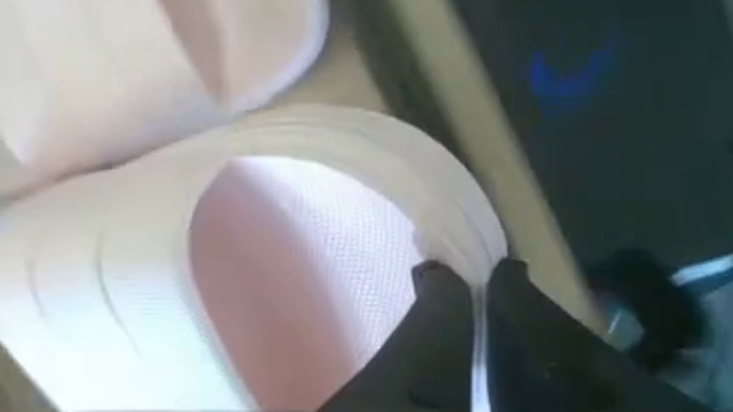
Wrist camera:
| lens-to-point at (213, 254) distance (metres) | 0.132 |
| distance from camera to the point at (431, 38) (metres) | 0.238 |
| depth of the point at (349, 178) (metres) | 0.124 |
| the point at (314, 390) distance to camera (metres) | 0.142 |
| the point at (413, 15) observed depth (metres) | 0.238 |
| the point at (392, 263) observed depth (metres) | 0.127 |
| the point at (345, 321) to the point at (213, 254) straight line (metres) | 0.033 |
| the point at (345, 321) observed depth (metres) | 0.140 |
